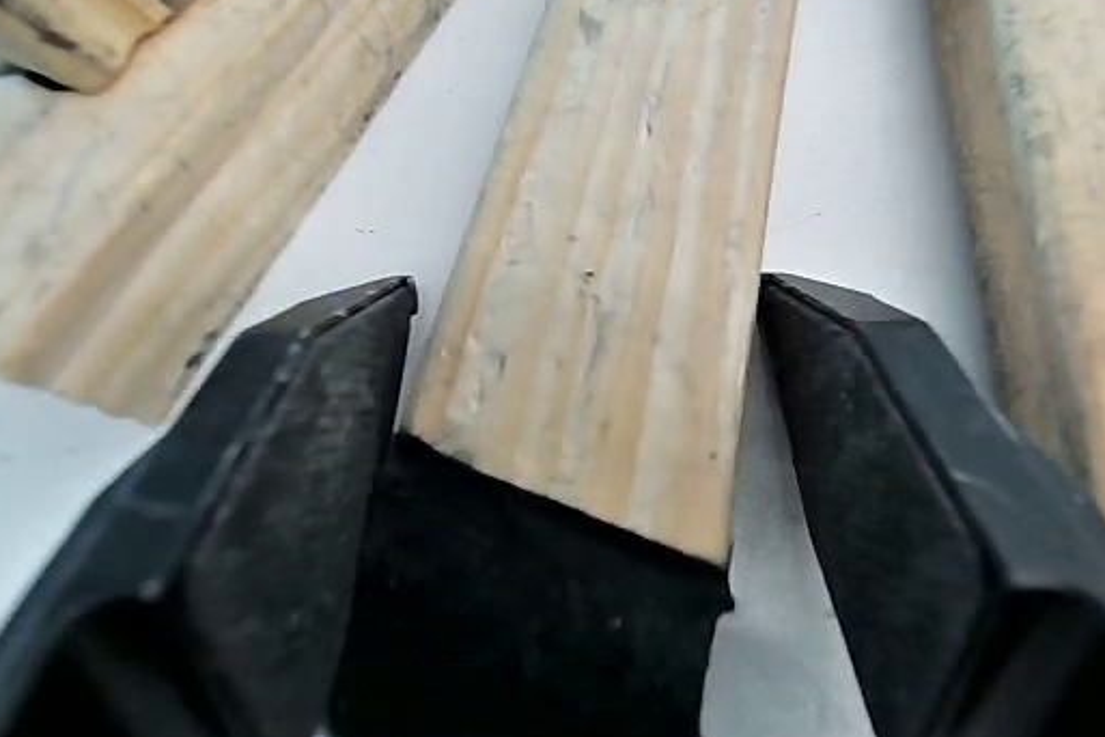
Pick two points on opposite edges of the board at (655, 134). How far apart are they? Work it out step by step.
Real size ≈ 4.0 cm
Edge pixels: (510, 115), (773, 150)
Size in pixels = √((773 − 510)² + (150 − 115)²) = 265 px
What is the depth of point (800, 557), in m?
0.090
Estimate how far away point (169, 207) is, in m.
0.088
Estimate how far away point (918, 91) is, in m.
0.118
